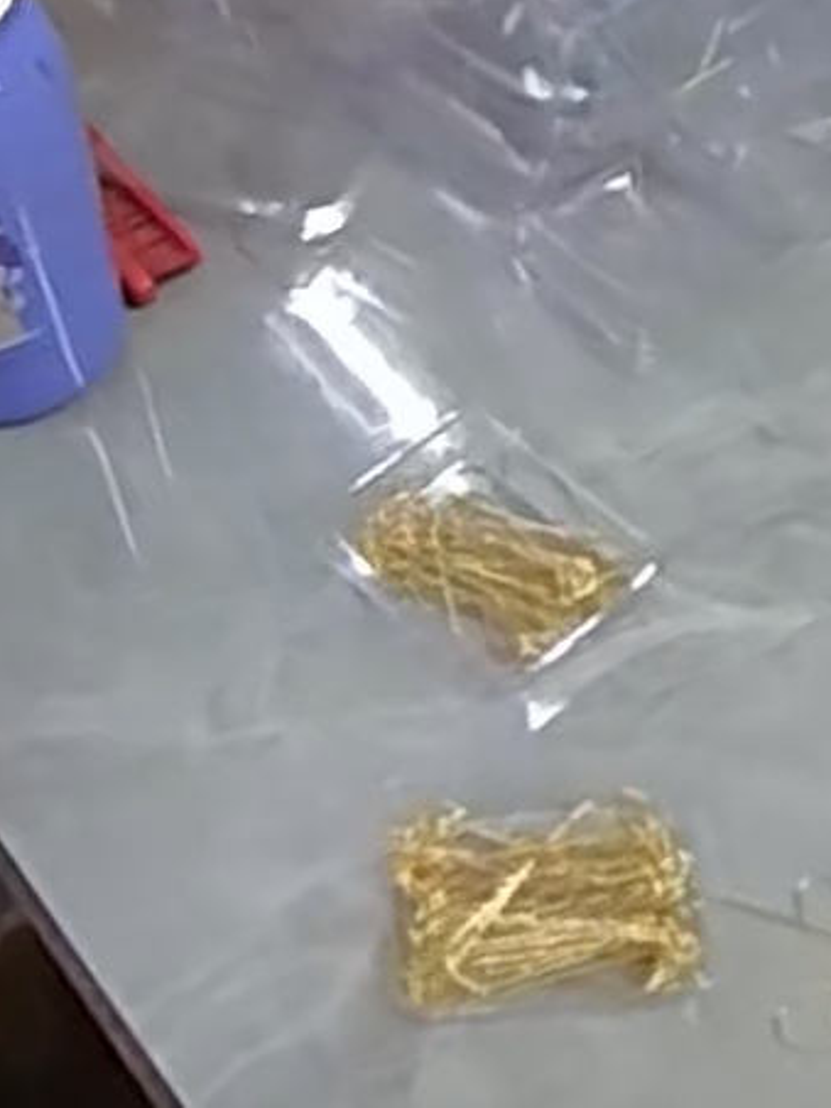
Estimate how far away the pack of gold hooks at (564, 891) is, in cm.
43.1
